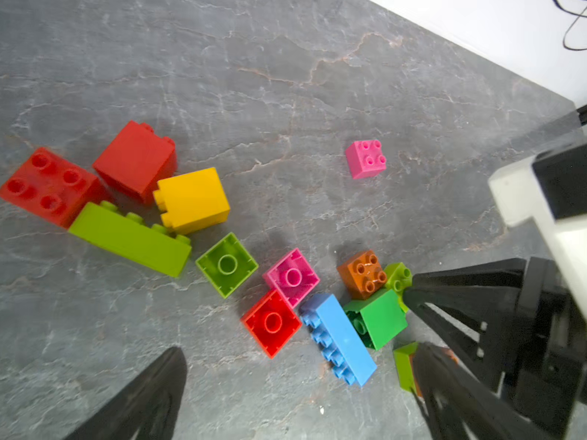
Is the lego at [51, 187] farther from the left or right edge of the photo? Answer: right
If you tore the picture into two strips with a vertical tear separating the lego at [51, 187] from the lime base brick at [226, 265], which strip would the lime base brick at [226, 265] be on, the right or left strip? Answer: right
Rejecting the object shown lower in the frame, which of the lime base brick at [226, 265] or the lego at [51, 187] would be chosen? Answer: the lego
